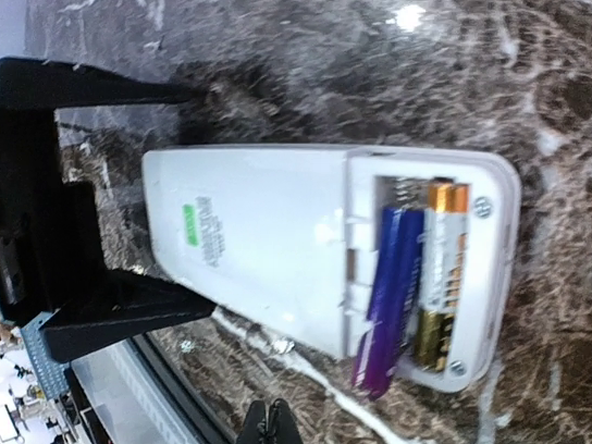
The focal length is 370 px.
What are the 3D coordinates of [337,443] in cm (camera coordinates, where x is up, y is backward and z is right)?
(-8.6, -12.7, 1.8)

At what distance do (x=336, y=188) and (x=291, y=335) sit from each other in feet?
0.152

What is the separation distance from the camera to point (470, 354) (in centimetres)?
7.0

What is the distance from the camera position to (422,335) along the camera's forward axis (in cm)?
7.7

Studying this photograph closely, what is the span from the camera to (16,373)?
2.622 meters

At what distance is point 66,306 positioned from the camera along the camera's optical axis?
0.476 ft

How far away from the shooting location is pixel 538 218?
0.224 ft

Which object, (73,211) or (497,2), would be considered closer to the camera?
(497,2)

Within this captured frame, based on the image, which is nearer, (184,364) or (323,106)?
(323,106)

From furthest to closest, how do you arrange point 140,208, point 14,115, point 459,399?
point 140,208, point 14,115, point 459,399

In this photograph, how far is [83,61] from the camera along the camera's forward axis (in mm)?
228

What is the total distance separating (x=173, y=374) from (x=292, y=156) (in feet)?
0.651

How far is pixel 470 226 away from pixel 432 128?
0.027 meters

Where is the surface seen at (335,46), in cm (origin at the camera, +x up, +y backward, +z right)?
(4.7, -9.2, 1.1)

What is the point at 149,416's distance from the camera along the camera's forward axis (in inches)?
11.37

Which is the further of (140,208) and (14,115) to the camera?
(140,208)

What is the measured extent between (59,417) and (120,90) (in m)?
3.600

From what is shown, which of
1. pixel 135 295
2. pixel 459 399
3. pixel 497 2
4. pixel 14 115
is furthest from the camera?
pixel 135 295

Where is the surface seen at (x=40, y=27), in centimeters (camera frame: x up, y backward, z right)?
(23.5, -32.9, -30.0)

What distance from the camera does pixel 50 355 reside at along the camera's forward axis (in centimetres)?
12.8

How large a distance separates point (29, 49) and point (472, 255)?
1.907ft

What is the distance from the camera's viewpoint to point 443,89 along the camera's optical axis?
7.6 cm

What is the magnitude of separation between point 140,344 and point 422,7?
276mm
